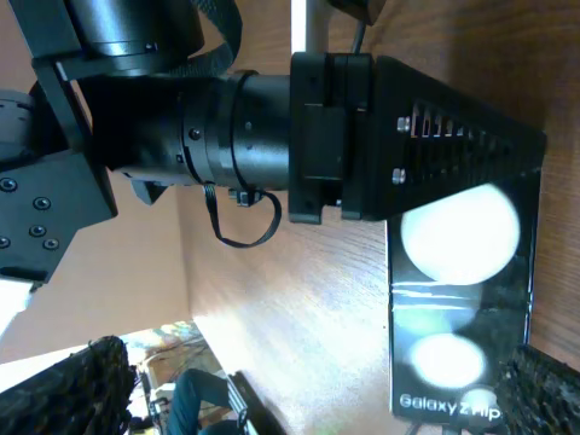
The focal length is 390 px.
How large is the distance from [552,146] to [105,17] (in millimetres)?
190

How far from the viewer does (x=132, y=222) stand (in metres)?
0.879

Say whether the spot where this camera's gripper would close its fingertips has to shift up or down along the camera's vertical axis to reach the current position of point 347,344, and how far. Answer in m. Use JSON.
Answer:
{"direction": "down", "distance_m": 0.081}

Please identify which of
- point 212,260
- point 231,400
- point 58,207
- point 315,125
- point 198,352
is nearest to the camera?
point 315,125

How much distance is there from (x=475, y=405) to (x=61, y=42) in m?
0.258

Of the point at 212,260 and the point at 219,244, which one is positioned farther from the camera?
the point at 212,260

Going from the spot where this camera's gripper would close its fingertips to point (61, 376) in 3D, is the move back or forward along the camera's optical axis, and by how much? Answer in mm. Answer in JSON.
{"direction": "back", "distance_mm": 19}

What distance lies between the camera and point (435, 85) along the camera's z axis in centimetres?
14.7

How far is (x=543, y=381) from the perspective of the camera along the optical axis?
0.075m

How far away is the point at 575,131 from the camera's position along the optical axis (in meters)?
0.160

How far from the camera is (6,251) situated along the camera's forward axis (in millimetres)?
172

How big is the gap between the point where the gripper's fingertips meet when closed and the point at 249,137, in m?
0.096

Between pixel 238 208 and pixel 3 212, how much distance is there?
15.82 inches

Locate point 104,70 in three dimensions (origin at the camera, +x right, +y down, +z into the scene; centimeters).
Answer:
(-6.9, -5.5, 15.1)

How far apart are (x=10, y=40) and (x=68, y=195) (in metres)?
0.743

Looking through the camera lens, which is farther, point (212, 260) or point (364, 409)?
point (212, 260)

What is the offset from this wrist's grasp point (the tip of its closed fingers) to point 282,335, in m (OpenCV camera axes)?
(-0.016, 0.112, 0.395)

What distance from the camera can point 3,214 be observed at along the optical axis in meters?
0.162

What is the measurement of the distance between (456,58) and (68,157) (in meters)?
0.195

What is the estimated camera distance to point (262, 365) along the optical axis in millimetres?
567

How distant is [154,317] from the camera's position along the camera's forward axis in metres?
0.940

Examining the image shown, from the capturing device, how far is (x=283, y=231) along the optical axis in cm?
44.0

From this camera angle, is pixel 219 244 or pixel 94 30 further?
pixel 219 244

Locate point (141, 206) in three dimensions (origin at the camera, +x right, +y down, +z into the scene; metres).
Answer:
(-0.321, -0.025, 0.883)

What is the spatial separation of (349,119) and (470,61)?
4.05 inches

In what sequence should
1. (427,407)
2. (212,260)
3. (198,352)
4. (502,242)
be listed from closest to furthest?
(502,242) → (427,407) → (212,260) → (198,352)

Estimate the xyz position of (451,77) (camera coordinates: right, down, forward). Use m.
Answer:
(0.091, -0.078, 0.213)
